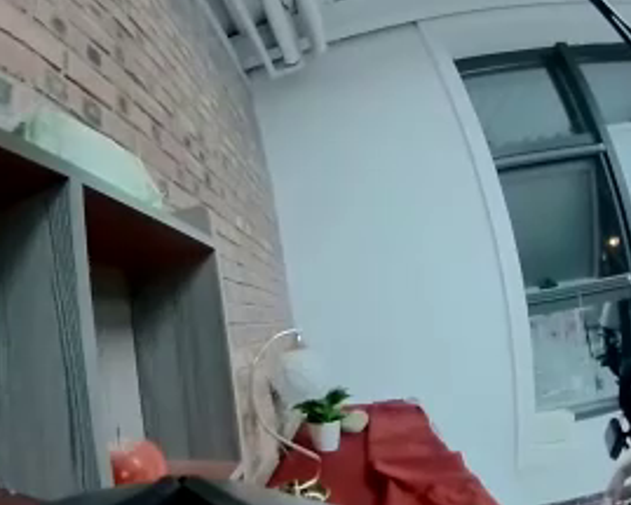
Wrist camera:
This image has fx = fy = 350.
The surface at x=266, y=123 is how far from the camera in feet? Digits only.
6.7
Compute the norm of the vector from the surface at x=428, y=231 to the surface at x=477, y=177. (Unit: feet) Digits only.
1.3
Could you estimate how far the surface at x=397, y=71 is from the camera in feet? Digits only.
6.6
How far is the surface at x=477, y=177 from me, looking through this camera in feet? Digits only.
6.2
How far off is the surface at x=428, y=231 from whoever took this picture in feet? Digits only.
6.1
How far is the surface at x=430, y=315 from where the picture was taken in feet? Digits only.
5.9
